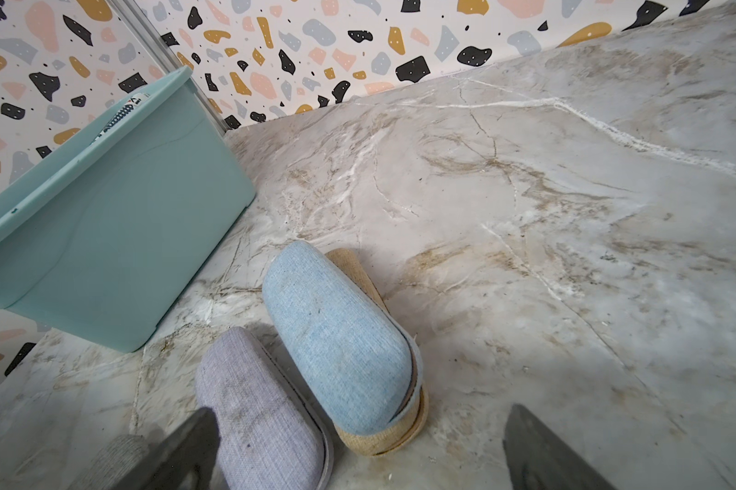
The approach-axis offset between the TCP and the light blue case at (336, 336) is 78 millimeters.
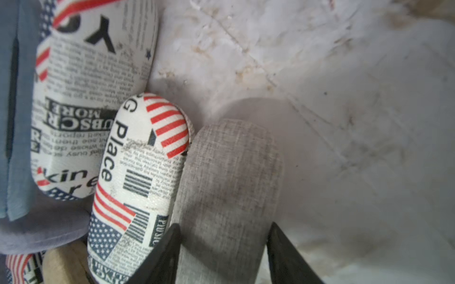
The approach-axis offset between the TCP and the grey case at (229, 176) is 8 millimeters.
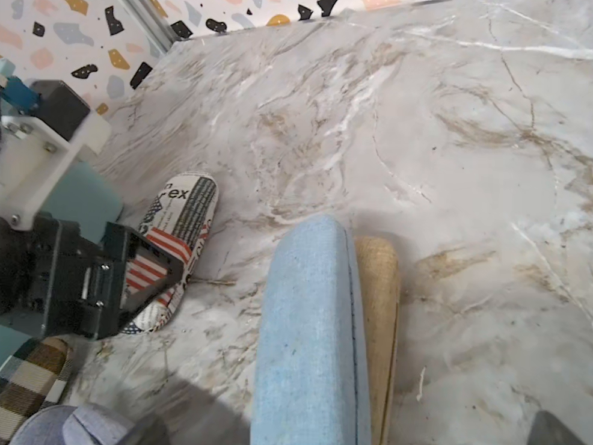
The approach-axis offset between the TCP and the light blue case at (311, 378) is 78 millimeters.
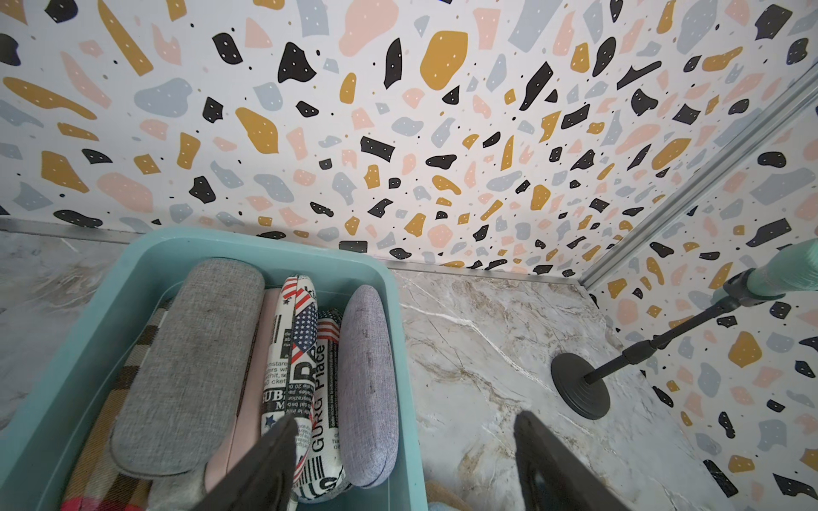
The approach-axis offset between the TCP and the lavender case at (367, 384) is 95 millimeters.
